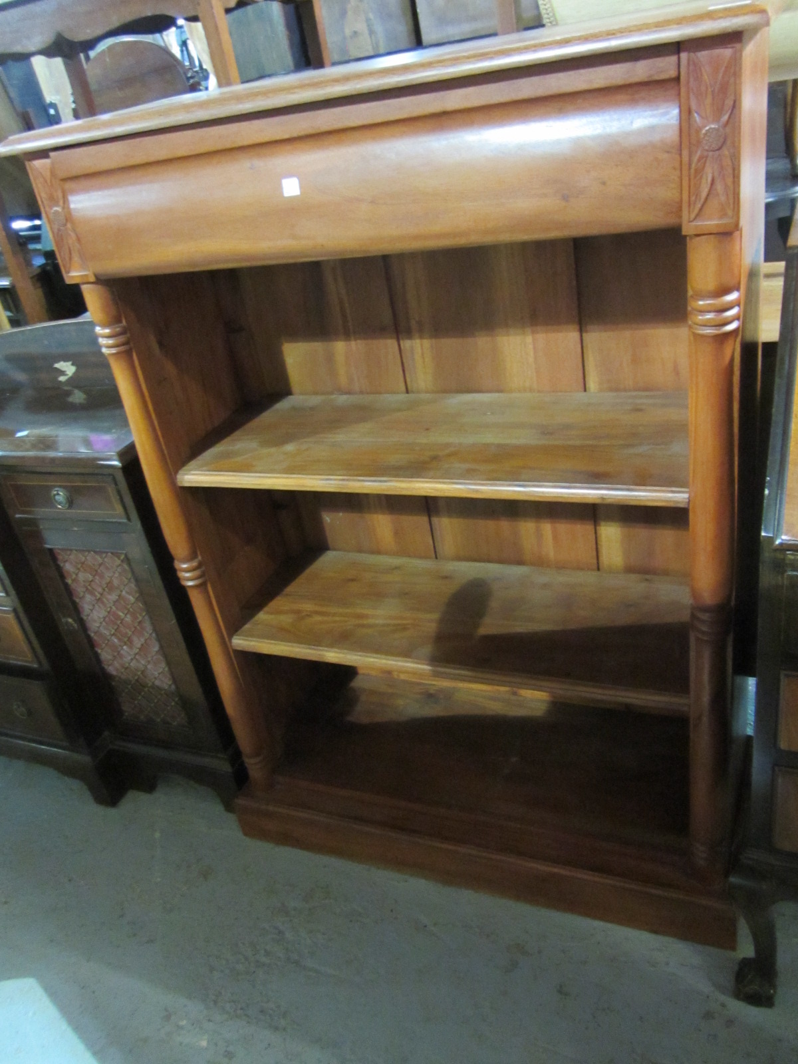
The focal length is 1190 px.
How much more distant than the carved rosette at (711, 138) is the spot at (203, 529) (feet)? 2.2 ft
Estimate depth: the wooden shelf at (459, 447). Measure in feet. 6.1 ft
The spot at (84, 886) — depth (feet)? 7.6 ft
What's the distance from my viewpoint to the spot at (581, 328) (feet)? 6.2 ft
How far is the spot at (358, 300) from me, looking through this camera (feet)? 6.6 ft
